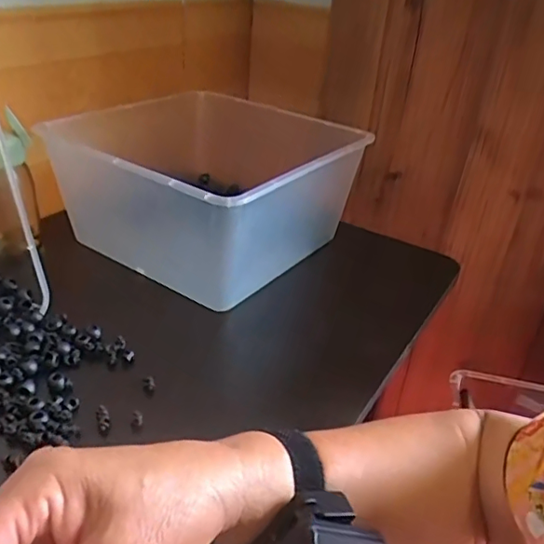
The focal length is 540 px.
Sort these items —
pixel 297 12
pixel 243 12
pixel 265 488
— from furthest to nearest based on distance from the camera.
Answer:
pixel 243 12 → pixel 297 12 → pixel 265 488

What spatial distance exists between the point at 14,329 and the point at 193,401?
29.6 cm

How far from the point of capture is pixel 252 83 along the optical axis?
103.2 centimetres

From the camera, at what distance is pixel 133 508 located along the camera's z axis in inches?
8.40

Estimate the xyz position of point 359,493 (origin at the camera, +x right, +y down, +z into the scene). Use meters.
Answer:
(0.047, 0.119, 0.293)

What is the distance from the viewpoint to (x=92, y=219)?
0.617 m

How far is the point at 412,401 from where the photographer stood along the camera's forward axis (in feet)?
2.988

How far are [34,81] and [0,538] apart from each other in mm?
586

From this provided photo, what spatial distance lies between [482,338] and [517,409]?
12.7 centimetres

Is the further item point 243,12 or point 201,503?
point 243,12

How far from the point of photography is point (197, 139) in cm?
83.3

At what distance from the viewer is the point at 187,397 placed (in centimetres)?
73.4

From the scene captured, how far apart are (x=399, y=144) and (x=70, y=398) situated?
0.560m

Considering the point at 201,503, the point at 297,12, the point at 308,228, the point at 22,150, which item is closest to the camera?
the point at 201,503

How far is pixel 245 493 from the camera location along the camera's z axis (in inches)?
9.82

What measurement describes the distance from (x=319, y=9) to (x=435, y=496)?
25.44 inches

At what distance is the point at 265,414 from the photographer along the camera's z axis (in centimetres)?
75.7

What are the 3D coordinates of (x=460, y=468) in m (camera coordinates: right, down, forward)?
(0.114, 0.118, 0.328)

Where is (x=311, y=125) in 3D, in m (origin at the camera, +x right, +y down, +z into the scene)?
(0.053, -0.195, 0.725)

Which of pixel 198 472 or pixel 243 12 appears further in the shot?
pixel 243 12

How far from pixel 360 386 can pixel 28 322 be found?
448 millimetres

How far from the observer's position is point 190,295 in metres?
0.587

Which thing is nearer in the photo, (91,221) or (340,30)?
(91,221)
